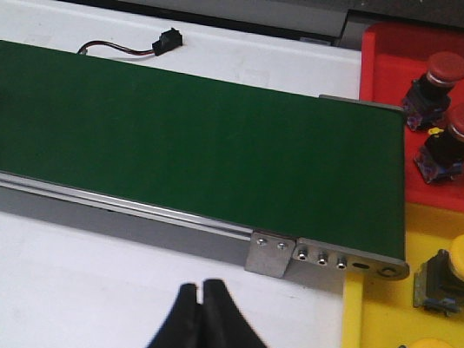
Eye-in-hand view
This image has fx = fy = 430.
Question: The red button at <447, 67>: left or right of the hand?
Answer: right

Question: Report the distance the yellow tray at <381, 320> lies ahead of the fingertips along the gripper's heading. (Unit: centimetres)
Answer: 19.5

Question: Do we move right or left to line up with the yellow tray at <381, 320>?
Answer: right

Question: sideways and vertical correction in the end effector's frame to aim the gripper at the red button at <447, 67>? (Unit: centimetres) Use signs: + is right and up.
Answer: 22.7, 4.4

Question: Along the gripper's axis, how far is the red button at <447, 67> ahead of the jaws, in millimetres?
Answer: 324

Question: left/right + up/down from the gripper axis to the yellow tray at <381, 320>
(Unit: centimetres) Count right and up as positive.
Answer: 14.4, -14.4

